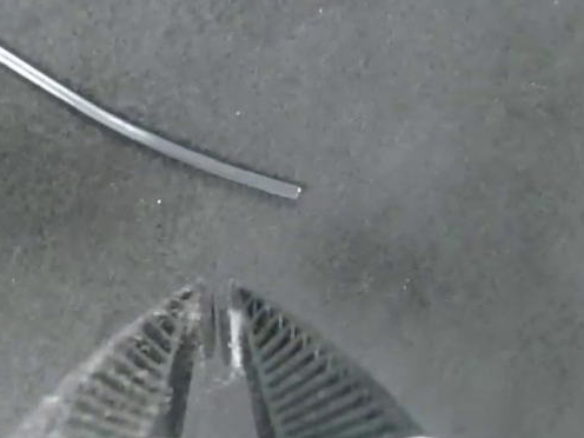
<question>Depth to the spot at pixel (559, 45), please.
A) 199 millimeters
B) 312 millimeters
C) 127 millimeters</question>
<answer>A</answer>
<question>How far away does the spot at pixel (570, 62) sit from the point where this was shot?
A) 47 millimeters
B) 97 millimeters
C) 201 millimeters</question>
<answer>C</answer>
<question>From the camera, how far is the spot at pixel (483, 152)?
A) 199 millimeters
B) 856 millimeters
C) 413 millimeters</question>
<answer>A</answer>
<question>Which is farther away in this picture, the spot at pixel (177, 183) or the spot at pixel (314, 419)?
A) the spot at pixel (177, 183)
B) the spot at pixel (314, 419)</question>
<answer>A</answer>
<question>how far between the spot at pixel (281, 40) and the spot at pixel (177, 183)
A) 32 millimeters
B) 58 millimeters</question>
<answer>B</answer>
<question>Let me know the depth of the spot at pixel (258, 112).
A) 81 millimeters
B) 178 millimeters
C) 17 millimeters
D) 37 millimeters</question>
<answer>B</answer>
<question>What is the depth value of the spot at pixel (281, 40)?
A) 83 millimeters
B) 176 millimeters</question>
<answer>B</answer>
